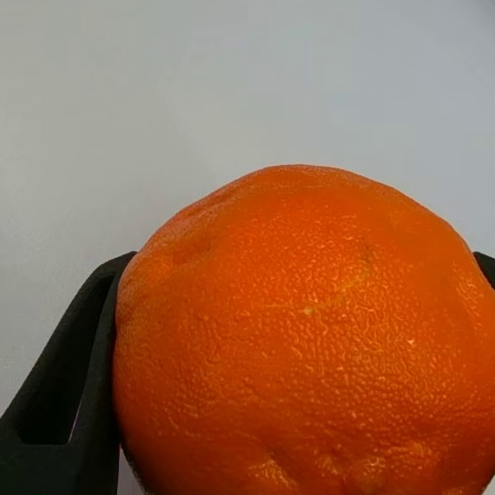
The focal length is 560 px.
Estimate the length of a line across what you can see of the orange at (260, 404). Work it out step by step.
Physical size ≈ 6.5 cm
Edges: (133, 468), (492, 289)
Size in the image = sqrt((492 - 133)^2 + (468 - 289)^2) = 401 px
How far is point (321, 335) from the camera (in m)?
0.076
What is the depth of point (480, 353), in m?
0.082
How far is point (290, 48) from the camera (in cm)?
25.4
